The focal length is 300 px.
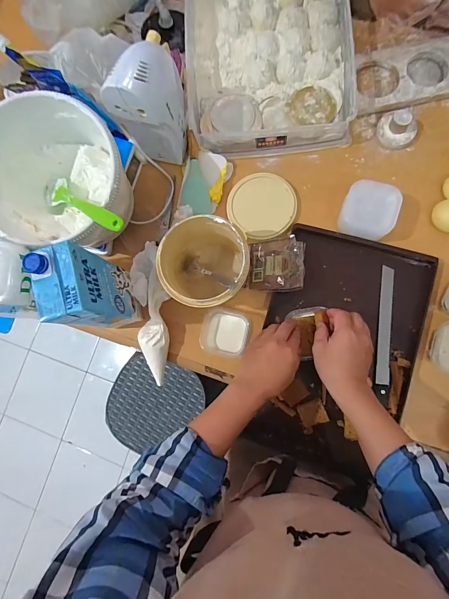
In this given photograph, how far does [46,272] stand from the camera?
37.5cm

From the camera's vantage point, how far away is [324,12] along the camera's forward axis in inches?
21.81

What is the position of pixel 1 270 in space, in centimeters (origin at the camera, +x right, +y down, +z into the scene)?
(-27.7, -3.6, 37.3)

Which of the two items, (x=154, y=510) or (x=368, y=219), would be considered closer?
(x=154, y=510)

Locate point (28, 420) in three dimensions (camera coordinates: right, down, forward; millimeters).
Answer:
(-956, 589, 1460)

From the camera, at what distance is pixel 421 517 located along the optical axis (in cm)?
28.3

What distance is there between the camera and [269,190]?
0.55m

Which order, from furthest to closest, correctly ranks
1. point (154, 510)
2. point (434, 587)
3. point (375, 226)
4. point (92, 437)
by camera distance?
point (92, 437)
point (375, 226)
point (154, 510)
point (434, 587)

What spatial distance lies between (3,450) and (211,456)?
1.53 metres

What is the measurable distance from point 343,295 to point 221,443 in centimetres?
31.2

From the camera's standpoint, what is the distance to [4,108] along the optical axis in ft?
1.38

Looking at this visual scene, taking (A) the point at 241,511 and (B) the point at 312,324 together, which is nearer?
(A) the point at 241,511

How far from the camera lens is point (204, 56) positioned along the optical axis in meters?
0.60

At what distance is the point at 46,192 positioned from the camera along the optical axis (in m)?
0.51

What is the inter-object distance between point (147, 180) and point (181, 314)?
0.28 m

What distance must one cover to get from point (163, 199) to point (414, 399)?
0.56m

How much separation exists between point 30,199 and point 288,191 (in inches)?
17.43

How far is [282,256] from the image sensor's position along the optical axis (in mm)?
514

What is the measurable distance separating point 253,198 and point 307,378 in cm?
33.3

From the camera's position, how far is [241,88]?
57.8 centimetres

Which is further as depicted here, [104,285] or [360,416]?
[104,285]

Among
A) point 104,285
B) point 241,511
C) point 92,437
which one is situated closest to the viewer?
point 241,511

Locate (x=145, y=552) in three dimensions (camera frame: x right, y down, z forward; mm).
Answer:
(-72, 230, 272)
